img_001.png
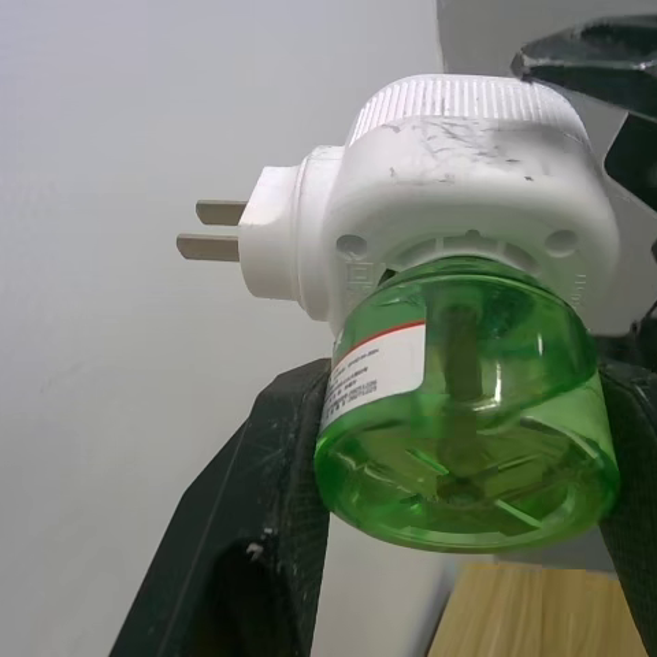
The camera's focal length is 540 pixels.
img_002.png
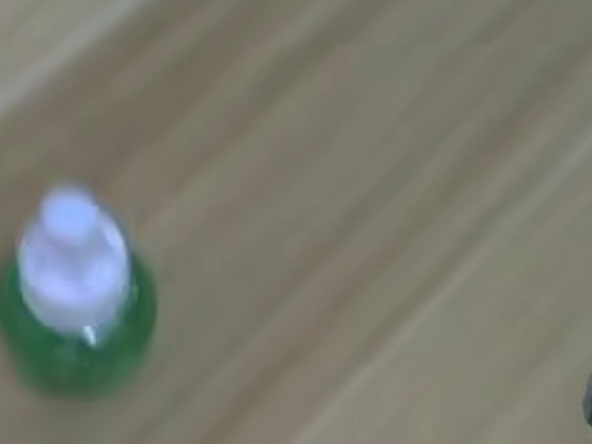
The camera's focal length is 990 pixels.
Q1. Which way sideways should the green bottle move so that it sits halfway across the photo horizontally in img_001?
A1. left

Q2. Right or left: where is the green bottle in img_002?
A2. left

